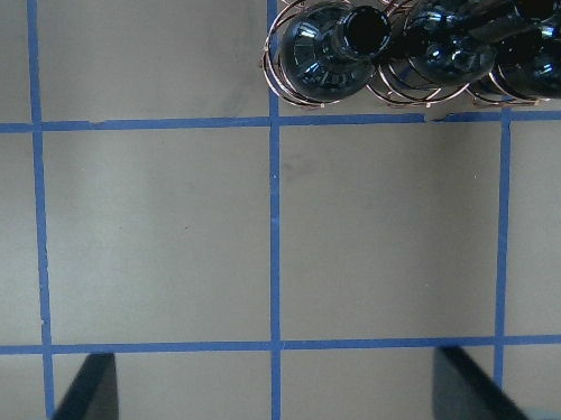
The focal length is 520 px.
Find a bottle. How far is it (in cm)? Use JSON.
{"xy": [313, 44], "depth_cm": 35.1}
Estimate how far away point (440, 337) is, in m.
0.549
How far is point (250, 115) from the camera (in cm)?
53.0
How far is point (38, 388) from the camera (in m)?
0.557
